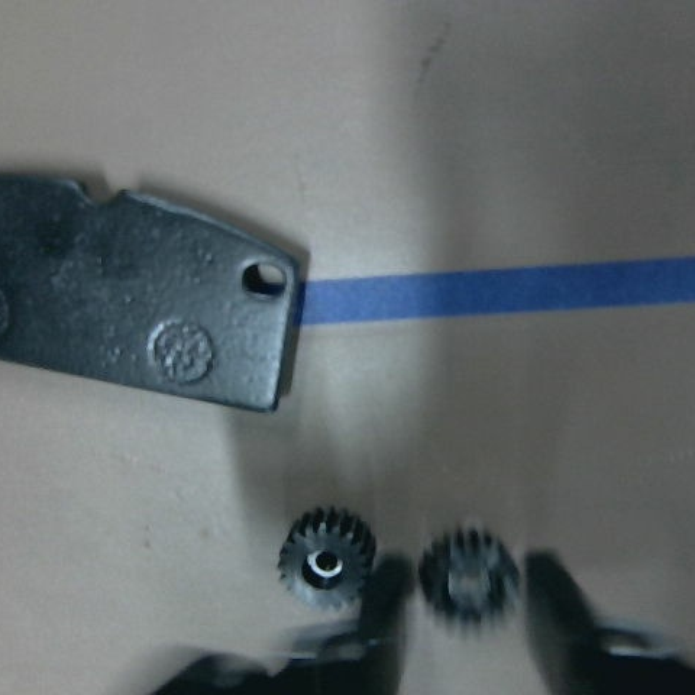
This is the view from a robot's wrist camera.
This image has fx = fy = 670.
Prompt: What's the image-vertical offset of the small dark toothed bearing gear at (329, 549) from the gripper's line in the wrist camera in centimetres? Round it. Tell me briefly.
Response: The small dark toothed bearing gear at (329, 549) is 1 centimetre up.

Prompt: Which way, and how far, should the hand shift sideways to be centered on the small dark toothed bearing gear at (329, 549) in centimetres? Round it. Tell me briefly.
Response: I'd say 3 centimetres to the left.

